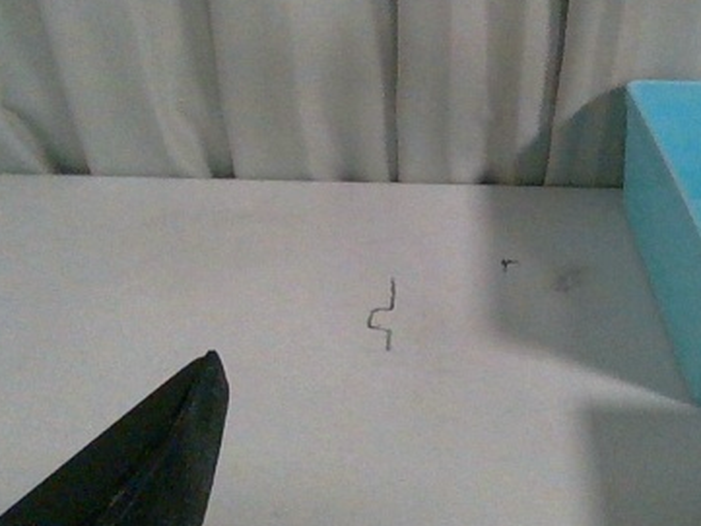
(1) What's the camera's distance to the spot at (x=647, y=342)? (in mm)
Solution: The spot at (x=647, y=342) sits about 468 mm away.
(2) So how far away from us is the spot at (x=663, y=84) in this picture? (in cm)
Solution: That's 53.0 cm.
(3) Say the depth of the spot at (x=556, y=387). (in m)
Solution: Roughly 0.446 m.
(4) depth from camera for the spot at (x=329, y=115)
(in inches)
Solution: The camera is 23.6 in from the spot at (x=329, y=115).
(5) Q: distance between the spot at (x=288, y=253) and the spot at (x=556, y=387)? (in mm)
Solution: Close to 222 mm.
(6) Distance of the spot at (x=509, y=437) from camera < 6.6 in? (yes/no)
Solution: No
